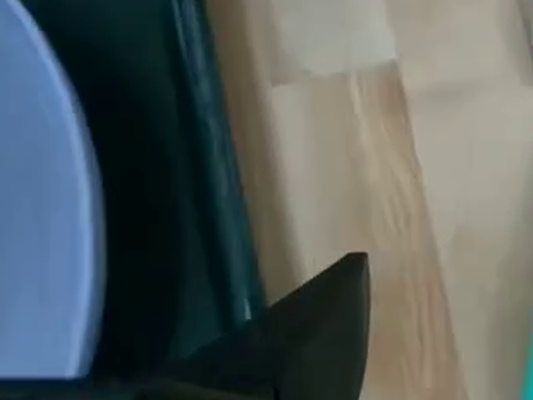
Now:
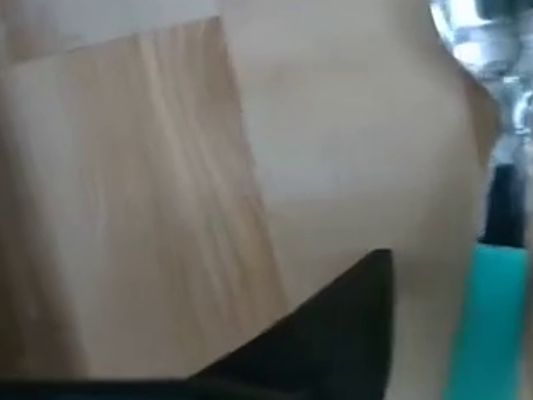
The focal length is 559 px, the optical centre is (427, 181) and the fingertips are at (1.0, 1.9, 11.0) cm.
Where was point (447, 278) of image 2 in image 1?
out of view
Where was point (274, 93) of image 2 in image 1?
[428, 107]
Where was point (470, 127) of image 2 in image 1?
out of view
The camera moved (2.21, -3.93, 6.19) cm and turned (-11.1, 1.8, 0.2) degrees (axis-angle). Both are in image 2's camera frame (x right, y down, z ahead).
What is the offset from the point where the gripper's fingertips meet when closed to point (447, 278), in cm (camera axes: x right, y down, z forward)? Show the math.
In image 1: out of view, so can't triangulate
Estimated depth ≈ 10.3 cm
Right of the camera = (x − centre x) × depth / focal length = (447 − 427) × 10.3 / 559 = 0.4 cm
Down from the camera = (y − centre y) × depth / focal length = (278 − 181) × 10.3 / 559 = 1.8 cm
From the fingertips = (right, down, depth) − fingertips = (0.4, 1.8, 10.3) − (1.0, 1.9, 11.0) = (-0.6, -0.1, -0.7) cm
If I closed now, would that point be between the fingertips? yes
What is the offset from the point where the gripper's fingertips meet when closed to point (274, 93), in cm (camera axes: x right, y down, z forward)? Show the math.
In image 1: (428, 107)
Lens distortion: small
Corrected for the turn = (428, 107) rotated by (11.1, -1.8, -0.2) degrees = (410, -8)
Shift in x = 410 − 274 = 136 px
Pixels from centre = 410 − 427 = -17 px
Depth = (focal length × move right − pixels from centre × move ahead) / shift = (559 × 2.21 − (-17) × 6.19) / 136 = (1235.39 − (-105.23)) / 136 = 1340.62 / 136 = 9.9 cm
Right of the camera = (x − centre x) × depth / focal length = (274 − 427) × 9.9 / 559 = -2.7 cm
Down from the camera = (y − centre y) × depth / focal length = (93 − 181) × 9.9 / 559 = -1.6 cm
From the fingertips = (right, down, depth) − fingertips = (-2.7, -1.6, 9.9) − (1.0, 1.9, 11.0) = (-3.7, -3.5, -1.1) cm
If I closed now, would that point be between the fingertips? no
